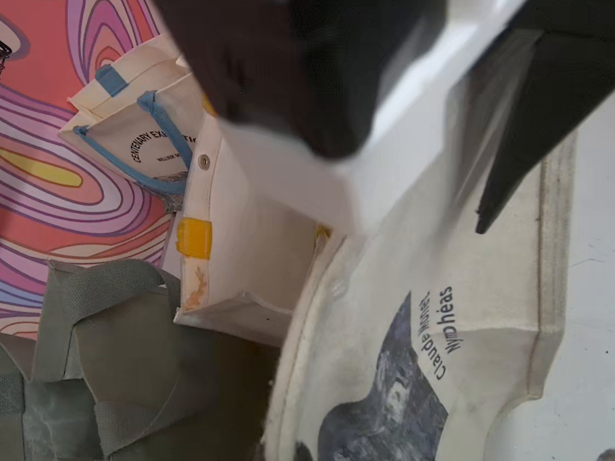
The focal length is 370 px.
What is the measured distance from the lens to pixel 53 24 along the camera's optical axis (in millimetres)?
583

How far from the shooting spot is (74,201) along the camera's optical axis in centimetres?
60.7

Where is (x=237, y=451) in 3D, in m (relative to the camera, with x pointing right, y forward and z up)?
(-0.063, 0.311, -0.185)

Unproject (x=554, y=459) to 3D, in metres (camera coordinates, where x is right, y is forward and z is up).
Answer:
(0.226, 0.347, -0.199)

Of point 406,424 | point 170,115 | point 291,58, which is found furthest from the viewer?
point 170,115

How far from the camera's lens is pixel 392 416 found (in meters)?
0.18

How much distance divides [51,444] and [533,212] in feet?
1.46

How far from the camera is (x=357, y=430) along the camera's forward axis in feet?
0.48

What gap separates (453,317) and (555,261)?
60 millimetres

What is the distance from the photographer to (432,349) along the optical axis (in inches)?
8.67

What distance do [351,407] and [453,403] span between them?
165 mm

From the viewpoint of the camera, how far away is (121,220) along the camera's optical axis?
67.8 cm

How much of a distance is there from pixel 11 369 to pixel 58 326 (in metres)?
0.09

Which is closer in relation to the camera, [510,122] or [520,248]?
[510,122]

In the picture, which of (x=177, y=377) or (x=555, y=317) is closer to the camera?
(x=555, y=317)

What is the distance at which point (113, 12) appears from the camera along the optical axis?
67.1cm

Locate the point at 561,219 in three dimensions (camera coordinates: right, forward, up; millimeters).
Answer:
(135, 213, 5)

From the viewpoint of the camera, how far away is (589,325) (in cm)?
37.4

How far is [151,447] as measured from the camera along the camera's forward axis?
24.6 centimetres

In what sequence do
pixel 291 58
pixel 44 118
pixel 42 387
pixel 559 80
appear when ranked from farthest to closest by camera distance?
pixel 44 118, pixel 42 387, pixel 559 80, pixel 291 58

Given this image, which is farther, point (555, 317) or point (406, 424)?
point (555, 317)

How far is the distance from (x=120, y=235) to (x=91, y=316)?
415mm

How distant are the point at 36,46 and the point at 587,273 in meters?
0.79
